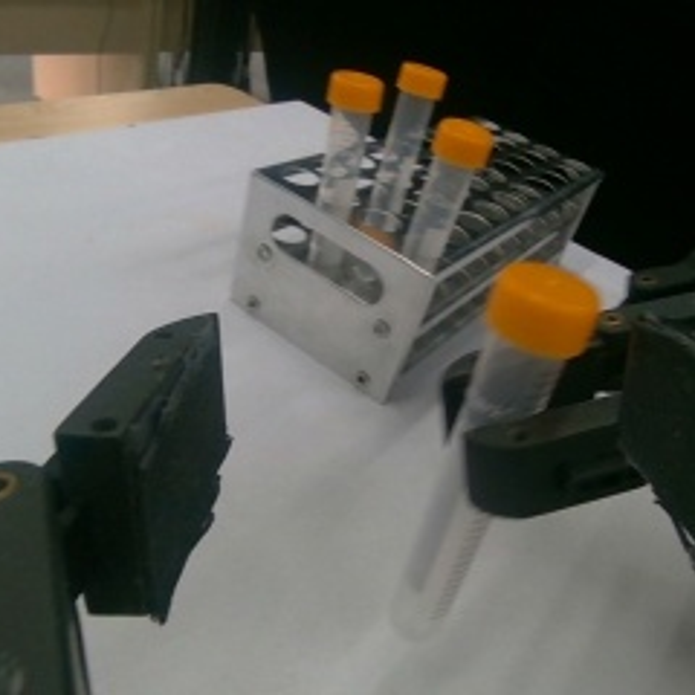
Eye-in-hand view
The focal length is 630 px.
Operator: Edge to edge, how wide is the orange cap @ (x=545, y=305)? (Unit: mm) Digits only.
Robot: 20
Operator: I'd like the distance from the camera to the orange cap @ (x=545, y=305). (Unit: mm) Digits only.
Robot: 119
